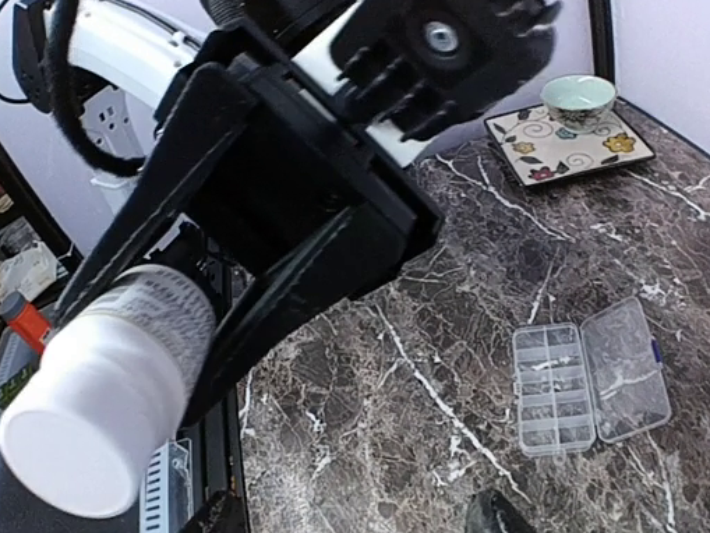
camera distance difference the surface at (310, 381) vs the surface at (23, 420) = 43.1 centimeters
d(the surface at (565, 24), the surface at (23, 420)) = 88.5 centimeters
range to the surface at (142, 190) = 10.8 centimeters
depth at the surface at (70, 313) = 9.7 centimeters
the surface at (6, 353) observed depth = 69.8 centimeters
